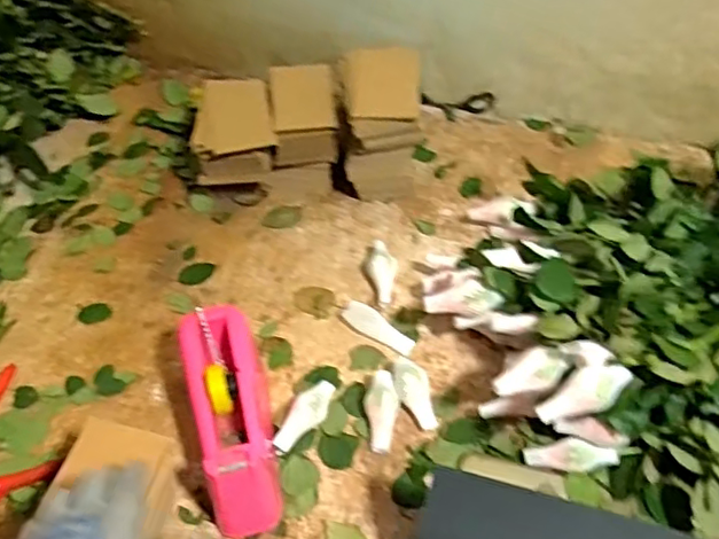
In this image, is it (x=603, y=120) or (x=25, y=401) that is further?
(x=603, y=120)

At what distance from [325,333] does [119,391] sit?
0.238 metres

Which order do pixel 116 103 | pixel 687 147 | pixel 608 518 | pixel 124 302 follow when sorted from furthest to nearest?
pixel 116 103
pixel 687 147
pixel 124 302
pixel 608 518

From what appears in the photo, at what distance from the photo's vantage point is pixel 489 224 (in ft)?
2.864

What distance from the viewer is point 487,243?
0.818 m

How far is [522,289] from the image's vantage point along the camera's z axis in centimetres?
69.7

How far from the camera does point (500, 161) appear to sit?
985 millimetres

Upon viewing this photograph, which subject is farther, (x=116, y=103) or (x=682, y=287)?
(x=116, y=103)

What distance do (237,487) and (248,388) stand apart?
105mm

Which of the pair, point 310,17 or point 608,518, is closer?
point 608,518

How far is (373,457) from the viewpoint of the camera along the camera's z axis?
69.2 centimetres

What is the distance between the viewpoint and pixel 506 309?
712 millimetres

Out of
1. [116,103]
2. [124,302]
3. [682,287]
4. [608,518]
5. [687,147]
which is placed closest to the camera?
[608,518]

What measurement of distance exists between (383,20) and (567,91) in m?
0.297

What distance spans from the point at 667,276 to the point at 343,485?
391 mm

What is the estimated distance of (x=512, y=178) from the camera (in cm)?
95.1

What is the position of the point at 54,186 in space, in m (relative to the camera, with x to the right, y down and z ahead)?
(-0.435, -0.119, 0.960)

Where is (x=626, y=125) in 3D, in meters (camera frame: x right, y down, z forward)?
(0.399, -0.215, 1.012)

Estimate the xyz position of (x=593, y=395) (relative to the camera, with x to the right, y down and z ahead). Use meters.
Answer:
(0.200, 0.107, 0.577)

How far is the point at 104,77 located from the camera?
3.674ft

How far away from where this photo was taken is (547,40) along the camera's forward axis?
99.7cm

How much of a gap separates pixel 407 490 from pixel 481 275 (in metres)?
0.232

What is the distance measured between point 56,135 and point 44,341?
1.308 ft
